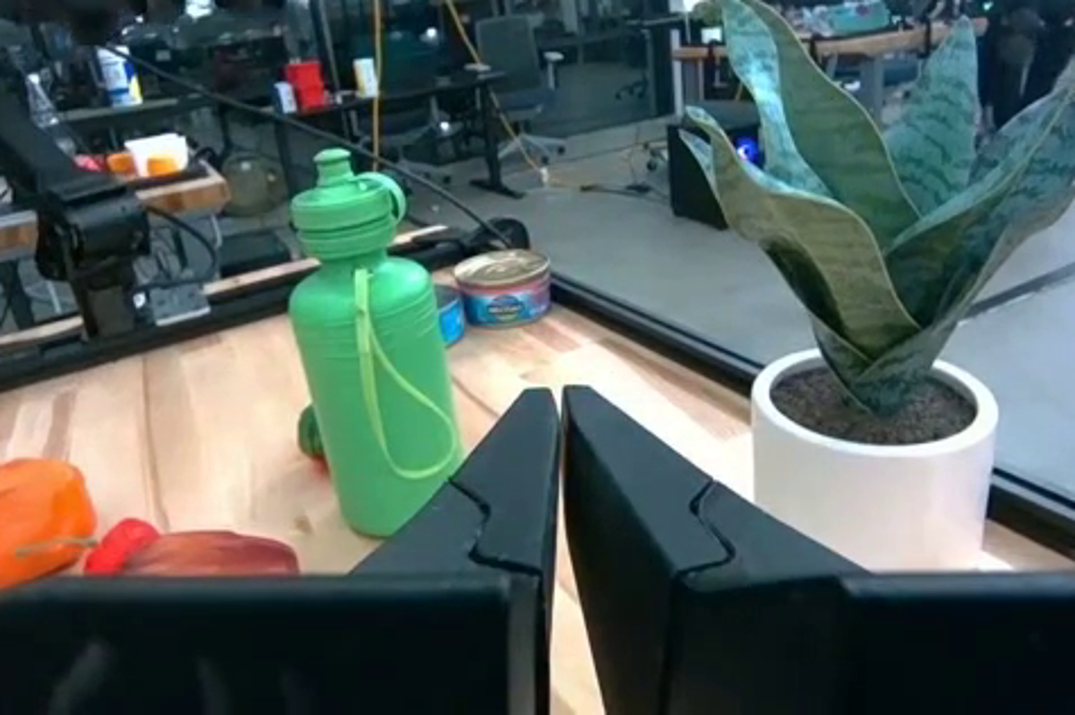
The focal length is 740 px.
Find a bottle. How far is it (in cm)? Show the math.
Position in the image: (360, 306)
Edge pixels: (302, 351), (441, 330)
Size in pixels = sqrt((441 - 302)**2 + (351 - 330)**2) = 141 px
Physical size ~ 6.7 cm
Distance from the camera = focal length * physical size / size in pixels = 740 * 6.7 / 141 = 35.2 cm
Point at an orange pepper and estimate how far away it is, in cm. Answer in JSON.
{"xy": [10, 521], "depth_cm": 36.7}
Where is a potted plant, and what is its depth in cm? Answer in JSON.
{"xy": [890, 216], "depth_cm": 26.0}
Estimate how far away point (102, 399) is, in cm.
61.0
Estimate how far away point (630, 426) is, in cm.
9.1
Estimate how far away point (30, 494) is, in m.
0.376
